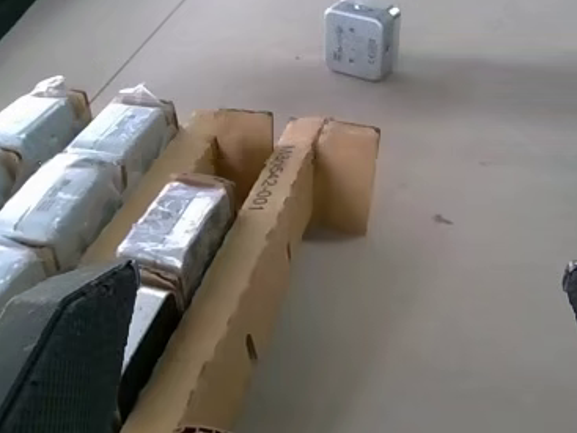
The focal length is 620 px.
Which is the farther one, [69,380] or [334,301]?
[334,301]

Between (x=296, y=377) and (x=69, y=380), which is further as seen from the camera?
(x=296, y=377)

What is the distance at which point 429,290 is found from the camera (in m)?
0.237

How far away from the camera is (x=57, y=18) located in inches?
18.10

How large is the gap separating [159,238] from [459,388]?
0.109m

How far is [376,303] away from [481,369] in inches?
1.81

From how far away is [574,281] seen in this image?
3.95 inches

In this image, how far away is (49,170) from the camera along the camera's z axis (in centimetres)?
22.1

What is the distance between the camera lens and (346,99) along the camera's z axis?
353mm

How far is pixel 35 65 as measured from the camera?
0.401 metres

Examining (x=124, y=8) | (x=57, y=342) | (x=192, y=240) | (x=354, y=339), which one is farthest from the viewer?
(x=124, y=8)

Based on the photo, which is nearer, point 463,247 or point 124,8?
point 463,247

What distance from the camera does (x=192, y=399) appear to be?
15.6 centimetres

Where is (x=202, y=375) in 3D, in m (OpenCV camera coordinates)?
(-0.023, 0.042, 0.163)

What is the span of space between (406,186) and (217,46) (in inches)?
7.43

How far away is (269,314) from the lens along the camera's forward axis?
0.212 m

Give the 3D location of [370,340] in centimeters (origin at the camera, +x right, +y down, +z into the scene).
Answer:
(2.9, 4.5, 21.9)

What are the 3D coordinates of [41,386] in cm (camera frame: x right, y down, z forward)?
(-2.7, 1.9, 6.6)

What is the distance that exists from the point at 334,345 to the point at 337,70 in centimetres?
20.8

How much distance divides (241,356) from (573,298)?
0.110 metres

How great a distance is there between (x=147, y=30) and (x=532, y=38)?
0.260m

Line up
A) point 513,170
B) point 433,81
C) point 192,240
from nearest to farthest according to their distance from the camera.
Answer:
point 192,240
point 513,170
point 433,81

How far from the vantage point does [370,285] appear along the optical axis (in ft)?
0.791
